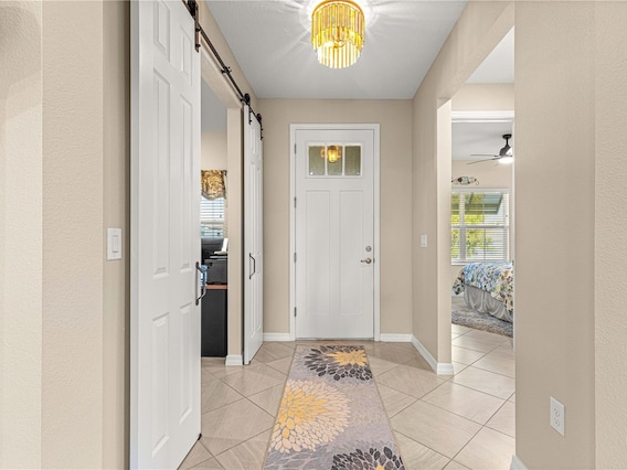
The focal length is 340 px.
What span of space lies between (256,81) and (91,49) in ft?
8.13

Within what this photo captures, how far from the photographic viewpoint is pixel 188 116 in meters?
1.80

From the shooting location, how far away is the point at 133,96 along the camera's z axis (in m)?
1.36

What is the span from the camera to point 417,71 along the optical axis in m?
3.06

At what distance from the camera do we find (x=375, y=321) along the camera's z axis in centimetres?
372

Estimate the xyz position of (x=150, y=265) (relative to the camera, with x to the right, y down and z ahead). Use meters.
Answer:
(-0.67, 0.12, 1.43)

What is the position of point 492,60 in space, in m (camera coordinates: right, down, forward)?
(1.55, -1.51, 2.87)

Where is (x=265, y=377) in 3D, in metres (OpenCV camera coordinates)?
(-0.38, 1.16, 2.79)

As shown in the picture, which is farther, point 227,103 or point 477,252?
point 477,252

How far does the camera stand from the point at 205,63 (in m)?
2.26

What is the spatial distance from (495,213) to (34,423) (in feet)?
24.4

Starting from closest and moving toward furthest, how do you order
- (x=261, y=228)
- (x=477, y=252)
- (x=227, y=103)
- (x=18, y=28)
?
(x=18, y=28) → (x=227, y=103) → (x=261, y=228) → (x=477, y=252)

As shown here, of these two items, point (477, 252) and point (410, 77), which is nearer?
point (410, 77)

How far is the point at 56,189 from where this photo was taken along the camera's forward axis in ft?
2.93

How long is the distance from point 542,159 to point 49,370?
181 cm

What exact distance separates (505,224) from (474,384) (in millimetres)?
5089

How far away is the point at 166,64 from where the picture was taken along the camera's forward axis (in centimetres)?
156

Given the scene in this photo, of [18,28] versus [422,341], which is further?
[422,341]

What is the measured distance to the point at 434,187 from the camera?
2.94 meters

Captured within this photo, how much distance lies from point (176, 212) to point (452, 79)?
2.17 metres

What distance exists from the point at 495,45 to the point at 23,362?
257cm

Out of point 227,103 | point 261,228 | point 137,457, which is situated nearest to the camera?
point 137,457

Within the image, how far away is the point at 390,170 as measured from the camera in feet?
12.2
